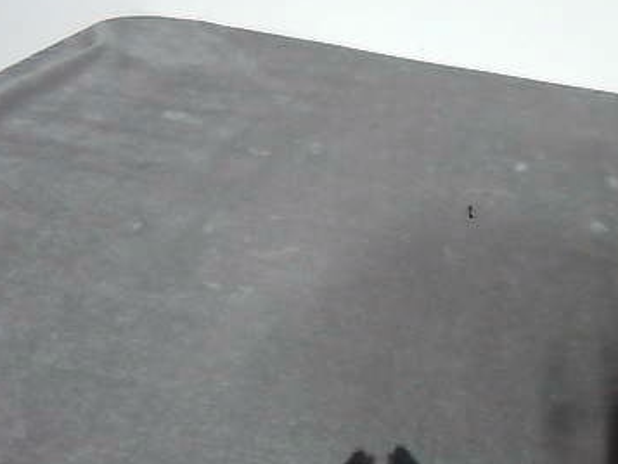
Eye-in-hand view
Measured from the camera, the surface at column 193, row 42 is 0.717 meters away.
The camera is separated from the surface at column 464, row 205 by 0.479 meters.
The surface at column 115, row 421 lies at roughly 0.299 meters from the camera.
The surface at column 57, row 174 has a depth from the camera of 0.470 meters.
